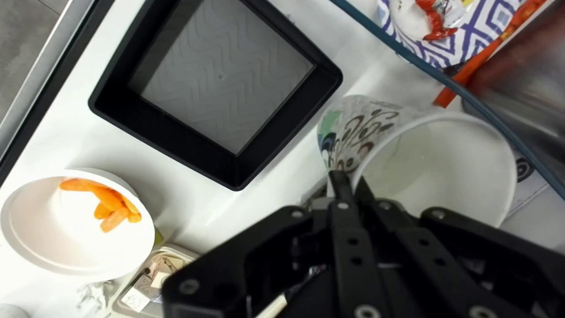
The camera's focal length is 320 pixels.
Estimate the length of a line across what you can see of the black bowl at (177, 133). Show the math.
Physical size ≈ 17.1 cm
Edges: (130, 27), (301, 128)
Size in pixels = sqrt((301 - 130)^2 + (128 - 27)^2) = 199 px
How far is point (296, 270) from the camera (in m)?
0.123
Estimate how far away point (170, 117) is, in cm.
34.8
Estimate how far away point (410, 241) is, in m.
0.098
